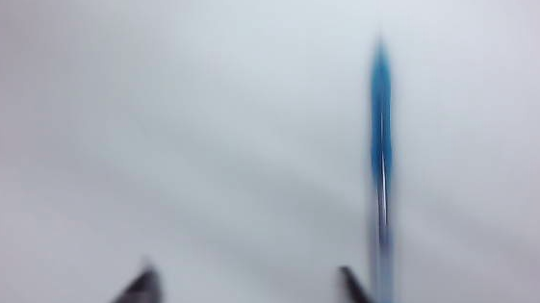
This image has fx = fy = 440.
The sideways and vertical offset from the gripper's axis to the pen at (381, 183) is 0.053 m right and 0.067 m down.
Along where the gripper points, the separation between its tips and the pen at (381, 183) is 0.105 m.
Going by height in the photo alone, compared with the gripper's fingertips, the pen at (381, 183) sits higher.
